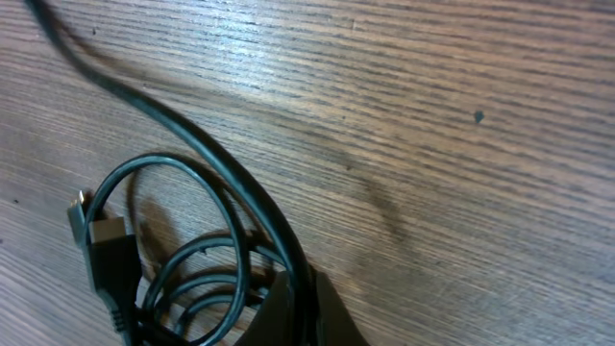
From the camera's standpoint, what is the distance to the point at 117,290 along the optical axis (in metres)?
0.137

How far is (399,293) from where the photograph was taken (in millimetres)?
116

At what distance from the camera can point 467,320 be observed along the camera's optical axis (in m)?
0.110

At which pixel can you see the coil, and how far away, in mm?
(184, 280), 150 mm

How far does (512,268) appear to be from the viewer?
101 mm

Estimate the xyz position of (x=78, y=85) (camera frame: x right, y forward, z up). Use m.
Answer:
(-0.107, 0.146, 0.041)

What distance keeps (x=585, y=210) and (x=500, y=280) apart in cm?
3.3

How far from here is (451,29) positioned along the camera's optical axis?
9.2cm

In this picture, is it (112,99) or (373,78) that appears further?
(112,99)

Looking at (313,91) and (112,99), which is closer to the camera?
(313,91)

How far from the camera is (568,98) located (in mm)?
87

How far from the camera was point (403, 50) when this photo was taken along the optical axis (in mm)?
98

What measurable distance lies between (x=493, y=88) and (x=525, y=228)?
0.045 m

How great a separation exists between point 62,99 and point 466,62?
17.8 centimetres

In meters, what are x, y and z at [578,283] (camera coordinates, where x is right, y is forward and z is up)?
(0.085, 0.096, -0.034)

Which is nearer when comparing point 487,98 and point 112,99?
point 487,98

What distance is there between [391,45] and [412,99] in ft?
0.060

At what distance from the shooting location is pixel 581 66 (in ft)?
0.276

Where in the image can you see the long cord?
(207, 155)
